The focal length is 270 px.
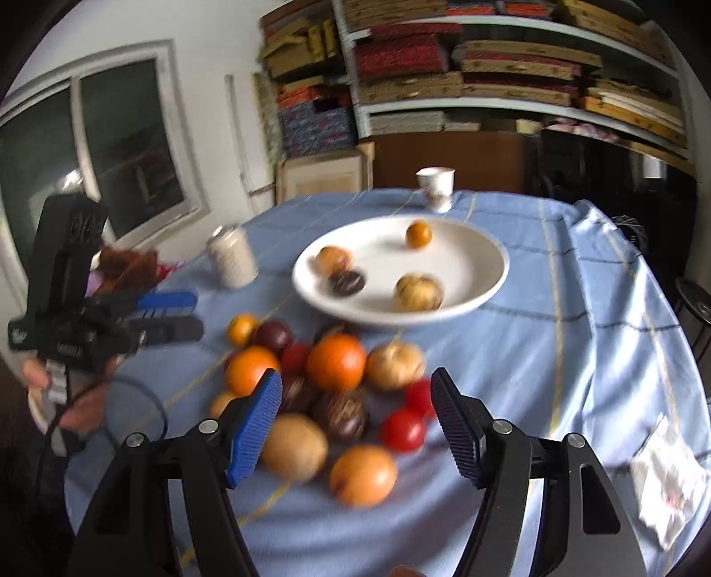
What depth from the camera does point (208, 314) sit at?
34.6 centimetres

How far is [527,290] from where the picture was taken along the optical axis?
11.00 inches

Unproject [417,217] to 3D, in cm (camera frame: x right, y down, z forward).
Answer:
(9.4, -13.4, 41.1)

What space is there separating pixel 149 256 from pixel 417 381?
85.1 cm

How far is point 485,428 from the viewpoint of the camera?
0.242ft

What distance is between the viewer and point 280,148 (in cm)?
158.3

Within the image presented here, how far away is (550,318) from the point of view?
0.235 m

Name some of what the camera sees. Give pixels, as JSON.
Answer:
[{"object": "white napkin", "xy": [667, 488]}]

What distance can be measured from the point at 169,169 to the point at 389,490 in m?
1.654

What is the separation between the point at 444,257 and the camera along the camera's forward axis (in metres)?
0.356

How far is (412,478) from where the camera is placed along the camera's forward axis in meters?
0.146

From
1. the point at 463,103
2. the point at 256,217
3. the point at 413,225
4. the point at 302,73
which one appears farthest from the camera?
the point at 302,73

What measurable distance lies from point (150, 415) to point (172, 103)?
159.9 centimetres

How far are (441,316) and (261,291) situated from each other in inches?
10.03

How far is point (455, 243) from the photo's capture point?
367mm

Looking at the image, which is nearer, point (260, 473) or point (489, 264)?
point (260, 473)

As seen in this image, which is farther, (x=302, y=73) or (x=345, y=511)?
(x=302, y=73)

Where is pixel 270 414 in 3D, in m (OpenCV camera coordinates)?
(-0.036, 0.047, 0.104)
